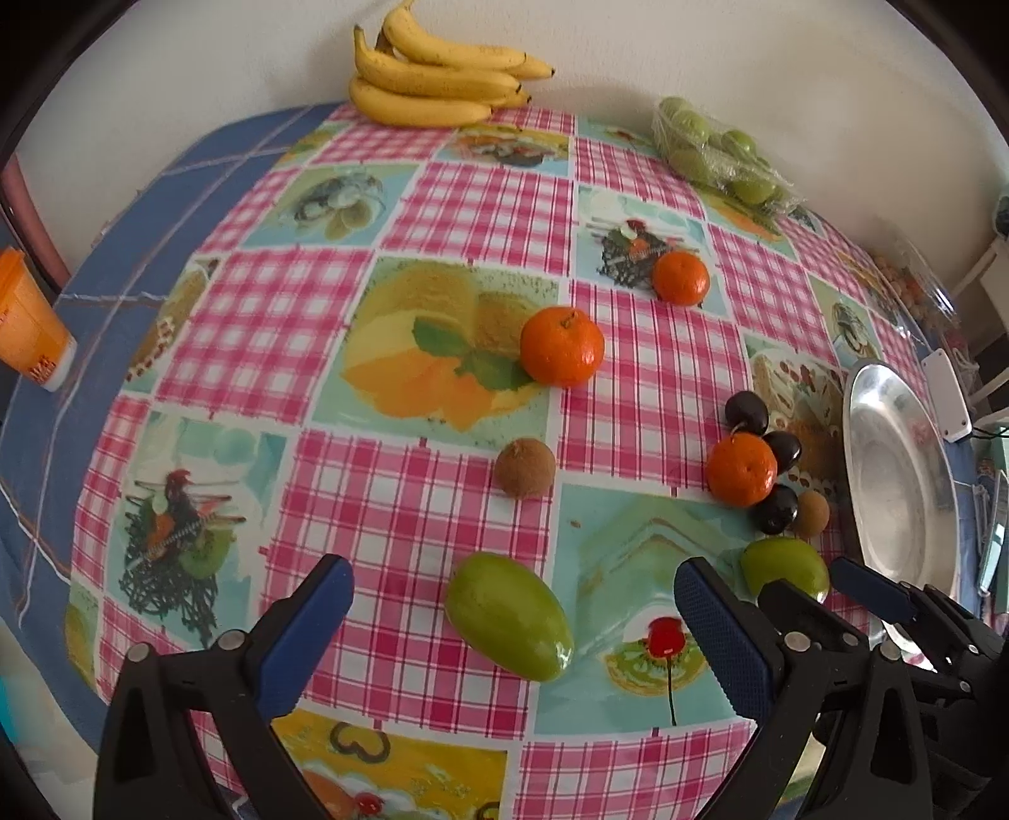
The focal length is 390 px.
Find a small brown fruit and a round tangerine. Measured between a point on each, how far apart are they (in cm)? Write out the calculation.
Small brown fruit: pixel (527, 465), depth ≈ 15.2 cm
Round tangerine: pixel (681, 280), depth ≈ 20.1 cm
Difference in the image plane ≈ 14.3 cm
Depth difference = 20.1 - 15.2 = 4.9 cm
Straight-line distance = √(difference in the image plane² + depth difference²) = √(14.3² + 4.9²) = 15.1 cm
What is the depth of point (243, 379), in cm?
17.2
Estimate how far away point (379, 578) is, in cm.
14.8
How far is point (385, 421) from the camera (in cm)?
17.4
